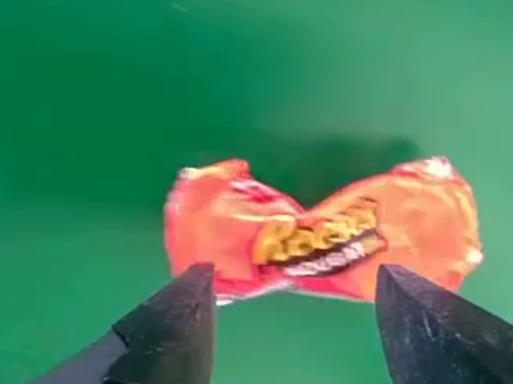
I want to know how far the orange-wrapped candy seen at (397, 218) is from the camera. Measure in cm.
12.1 centimetres

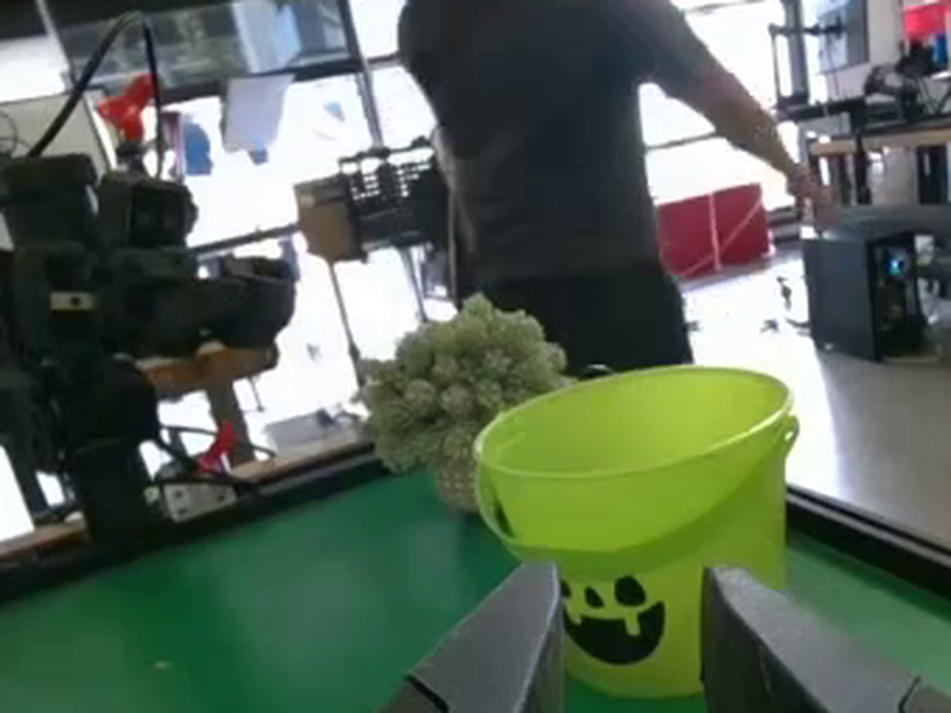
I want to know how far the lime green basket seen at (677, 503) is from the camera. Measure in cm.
32.5 centimetres

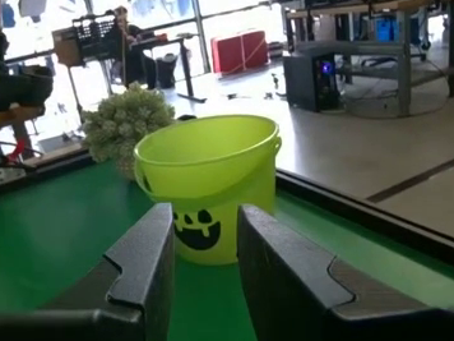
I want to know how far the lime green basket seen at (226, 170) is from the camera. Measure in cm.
32.4 centimetres

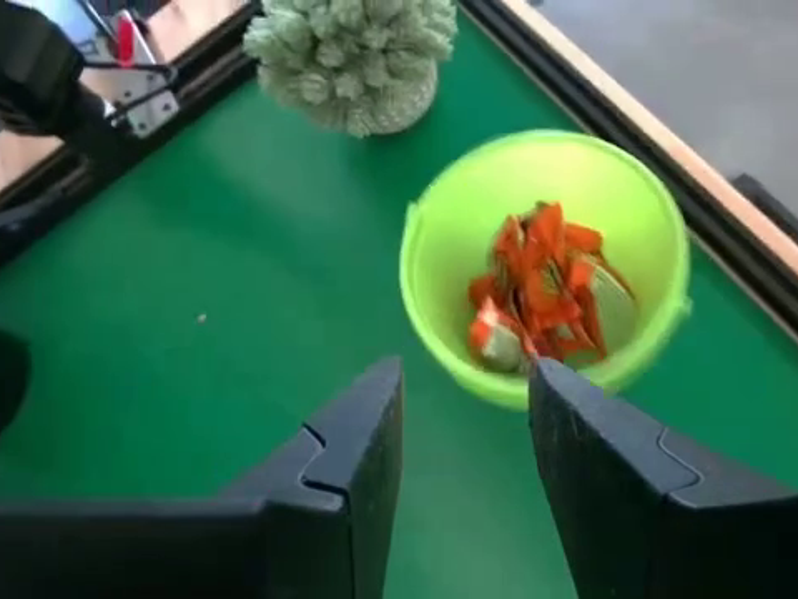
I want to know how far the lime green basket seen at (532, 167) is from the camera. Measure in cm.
32.9 centimetres

